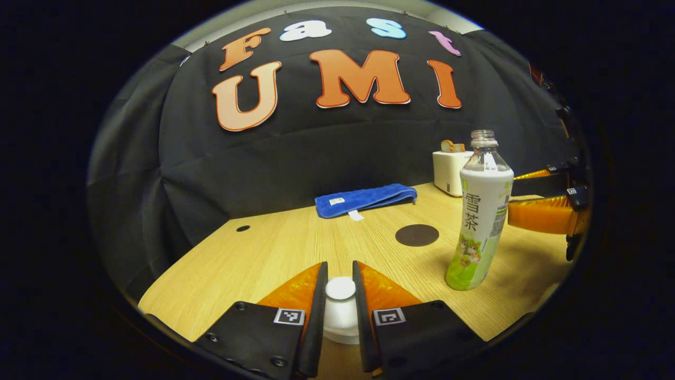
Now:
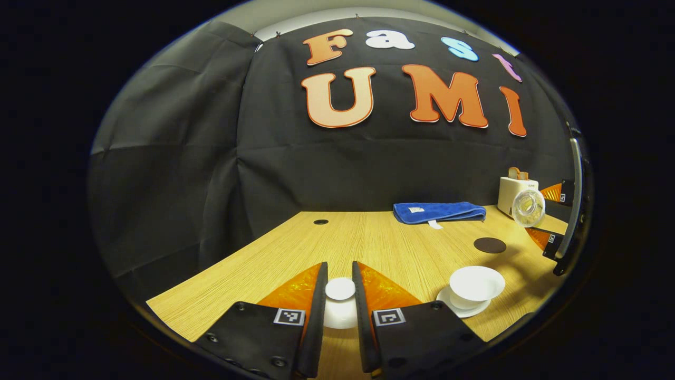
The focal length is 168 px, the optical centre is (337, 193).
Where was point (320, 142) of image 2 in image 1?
[232, 147]
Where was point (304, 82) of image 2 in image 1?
[214, 89]
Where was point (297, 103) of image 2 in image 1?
[209, 111]
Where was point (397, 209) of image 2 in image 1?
[318, 203]
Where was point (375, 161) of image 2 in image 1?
[285, 158]
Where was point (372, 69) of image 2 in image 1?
[278, 63]
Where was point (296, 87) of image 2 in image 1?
[208, 95]
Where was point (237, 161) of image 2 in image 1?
[162, 180]
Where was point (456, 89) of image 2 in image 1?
[371, 68]
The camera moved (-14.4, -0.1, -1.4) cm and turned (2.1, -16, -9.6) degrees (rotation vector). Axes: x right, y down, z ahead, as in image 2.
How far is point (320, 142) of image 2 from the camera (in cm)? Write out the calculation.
In image 1: (232, 147)
Lens distortion: too large to triangulate
Estimated depth ~ 64.3 cm
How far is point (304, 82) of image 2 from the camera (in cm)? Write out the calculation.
In image 1: (214, 89)
Lens distortion: too large to triangulate
Estimated depth ~ 58.3 cm
